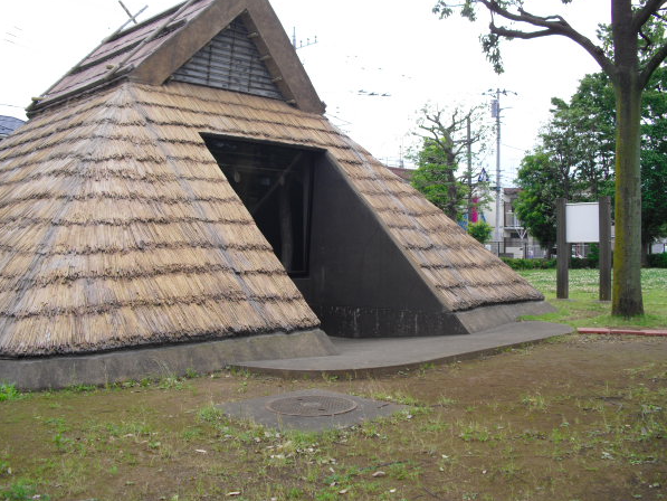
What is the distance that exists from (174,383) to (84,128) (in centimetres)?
528

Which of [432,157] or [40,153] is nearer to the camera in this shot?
[40,153]

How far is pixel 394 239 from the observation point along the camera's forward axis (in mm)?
11229

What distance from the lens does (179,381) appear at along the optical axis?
7.31 meters

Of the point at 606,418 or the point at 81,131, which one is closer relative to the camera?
the point at 606,418

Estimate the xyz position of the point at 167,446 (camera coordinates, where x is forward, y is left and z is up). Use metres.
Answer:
(4.92, 1.24, -1.46)

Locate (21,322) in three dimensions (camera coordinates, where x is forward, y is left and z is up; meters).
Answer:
(6.97, 3.28, -0.76)

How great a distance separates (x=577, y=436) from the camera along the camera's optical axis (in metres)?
5.10

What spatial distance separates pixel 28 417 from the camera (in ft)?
18.8

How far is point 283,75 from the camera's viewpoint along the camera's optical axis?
1364 cm

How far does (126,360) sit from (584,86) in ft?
136

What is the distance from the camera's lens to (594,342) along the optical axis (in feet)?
32.1

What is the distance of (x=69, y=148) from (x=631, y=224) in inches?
365

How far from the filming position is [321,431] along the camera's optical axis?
5.29m

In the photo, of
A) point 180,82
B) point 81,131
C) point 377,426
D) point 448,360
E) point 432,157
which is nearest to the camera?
point 377,426

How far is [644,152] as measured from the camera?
39893mm

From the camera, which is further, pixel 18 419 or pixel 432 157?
pixel 432 157

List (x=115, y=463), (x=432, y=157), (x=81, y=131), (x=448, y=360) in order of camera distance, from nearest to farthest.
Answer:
1. (x=115, y=463)
2. (x=448, y=360)
3. (x=81, y=131)
4. (x=432, y=157)

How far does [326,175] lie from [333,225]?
1.04 m

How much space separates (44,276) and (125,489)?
3999 mm

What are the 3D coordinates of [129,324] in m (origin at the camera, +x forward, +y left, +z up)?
(7.35, 2.27, -0.83)

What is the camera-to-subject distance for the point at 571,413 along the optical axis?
5.83 m

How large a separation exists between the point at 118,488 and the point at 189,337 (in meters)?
3.61
